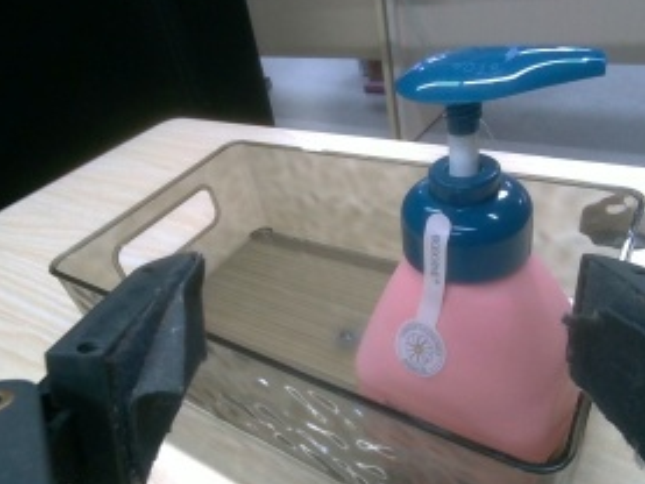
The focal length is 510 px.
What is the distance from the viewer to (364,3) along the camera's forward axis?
157.1 centimetres

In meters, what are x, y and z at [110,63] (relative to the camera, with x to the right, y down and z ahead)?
(-0.492, -0.415, 1.195)

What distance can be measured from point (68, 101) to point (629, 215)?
45.35 inches

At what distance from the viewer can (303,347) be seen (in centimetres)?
29.1

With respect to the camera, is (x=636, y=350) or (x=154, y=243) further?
(x=154, y=243)

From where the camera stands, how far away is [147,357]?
7.6 centimetres

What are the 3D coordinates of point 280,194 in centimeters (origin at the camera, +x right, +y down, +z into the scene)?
(-3.0, -3.4, 36.5)

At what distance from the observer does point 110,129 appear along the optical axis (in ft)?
4.01

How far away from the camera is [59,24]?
105.7 cm

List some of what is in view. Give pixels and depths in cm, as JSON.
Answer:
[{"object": "blue pump", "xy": [469, 233], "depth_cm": 13.4}]

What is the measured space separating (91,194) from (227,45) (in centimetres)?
93.5

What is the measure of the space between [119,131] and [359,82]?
57.28 inches

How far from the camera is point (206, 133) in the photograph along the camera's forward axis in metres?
0.59

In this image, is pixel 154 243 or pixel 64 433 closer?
pixel 64 433

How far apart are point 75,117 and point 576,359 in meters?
1.23

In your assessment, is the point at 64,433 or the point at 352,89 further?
the point at 352,89

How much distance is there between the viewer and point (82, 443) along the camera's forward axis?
6.7 centimetres

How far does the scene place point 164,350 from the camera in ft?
0.27
